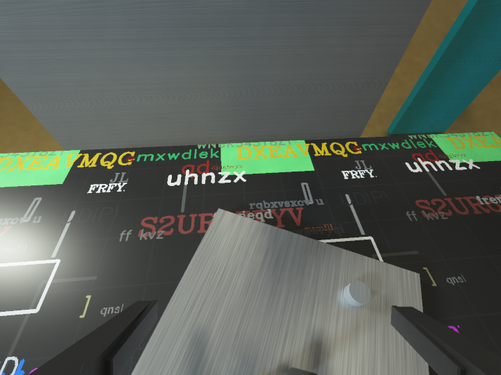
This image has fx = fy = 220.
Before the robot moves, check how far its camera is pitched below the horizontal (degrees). 53
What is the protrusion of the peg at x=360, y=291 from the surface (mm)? 11
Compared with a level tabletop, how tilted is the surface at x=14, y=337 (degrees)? 0
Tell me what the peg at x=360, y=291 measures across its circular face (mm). 15
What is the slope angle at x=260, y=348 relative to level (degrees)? 0
